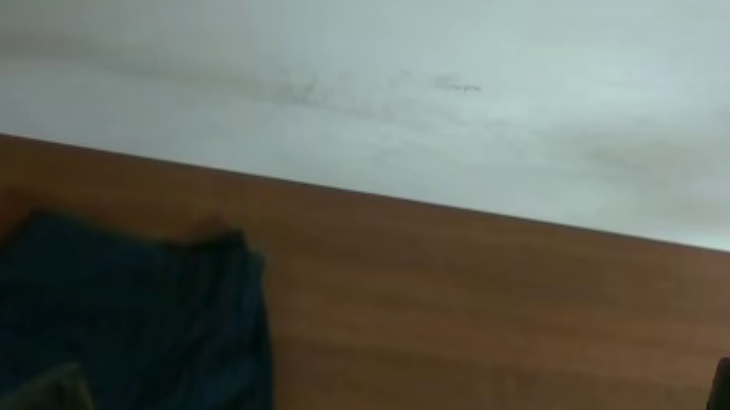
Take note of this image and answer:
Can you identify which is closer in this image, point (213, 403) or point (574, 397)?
point (213, 403)

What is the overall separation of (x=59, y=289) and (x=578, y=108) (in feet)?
1.39

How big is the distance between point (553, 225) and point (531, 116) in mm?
173

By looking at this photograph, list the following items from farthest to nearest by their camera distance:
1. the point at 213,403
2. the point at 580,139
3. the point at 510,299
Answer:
the point at 510,299 → the point at 580,139 → the point at 213,403

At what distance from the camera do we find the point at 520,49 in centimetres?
44.2

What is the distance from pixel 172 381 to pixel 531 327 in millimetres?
308

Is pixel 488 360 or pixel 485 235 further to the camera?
pixel 485 235

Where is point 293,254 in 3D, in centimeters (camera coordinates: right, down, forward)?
(-6.3, 4.4, 58.2)

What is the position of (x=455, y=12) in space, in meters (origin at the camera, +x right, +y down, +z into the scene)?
(0.062, -0.130, 0.419)

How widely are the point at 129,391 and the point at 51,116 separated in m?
0.26

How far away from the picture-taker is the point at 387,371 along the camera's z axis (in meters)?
0.54

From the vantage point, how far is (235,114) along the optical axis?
54.1cm

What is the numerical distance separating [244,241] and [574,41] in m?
0.32

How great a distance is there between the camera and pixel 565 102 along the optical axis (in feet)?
1.58

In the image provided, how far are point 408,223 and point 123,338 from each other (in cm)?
26.7

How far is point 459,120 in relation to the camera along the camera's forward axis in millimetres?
516

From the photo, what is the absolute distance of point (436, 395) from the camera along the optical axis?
0.53 metres

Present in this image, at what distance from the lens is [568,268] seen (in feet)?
2.01

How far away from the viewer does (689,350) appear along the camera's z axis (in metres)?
0.58

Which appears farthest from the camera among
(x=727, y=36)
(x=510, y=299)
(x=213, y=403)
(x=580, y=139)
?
(x=510, y=299)

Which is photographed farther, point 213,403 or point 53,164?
point 53,164

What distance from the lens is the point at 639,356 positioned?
573mm

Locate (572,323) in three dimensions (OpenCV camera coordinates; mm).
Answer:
(194, 109, 582)
